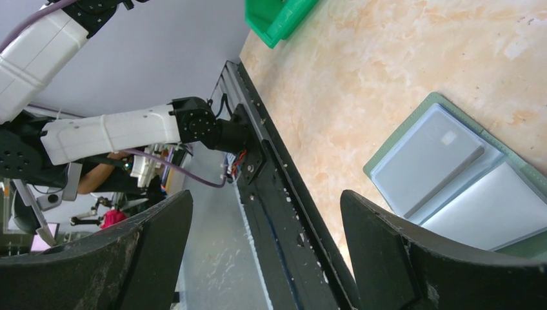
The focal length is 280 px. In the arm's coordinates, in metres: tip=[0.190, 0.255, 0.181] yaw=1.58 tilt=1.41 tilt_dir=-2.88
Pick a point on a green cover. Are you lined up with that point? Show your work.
Green cover: pixel (288, 15)
Where the gripper would land if lowered vertically: (430, 225)
Gap right in the picture: about -0.132 m
Gap up in the picture: about 0.348 m
Picture right, in the arm's axes = (cos(yaw), sin(yaw)) = (cos(1.58), sin(1.58)) = (-0.009, 1.000)
Picture up, in the arm's axes = (-sin(yaw), cos(yaw)) = (-1.000, -0.009)
Move = gap right * picture right + gap up * picture up = -0.132 * (-0.009, 1.000) + 0.348 * (-1.000, -0.009) = (-0.347, -0.135) m
Goal = tip + move = (0.190, 0.255) + (-0.347, -0.135) = (-0.157, 0.120) m
Distance to move = sqrt((-0.347)^2 + (-0.135)^2) = 0.372 m
Lined up (within 0.02 m)? 0.372 >= 0.02, so no
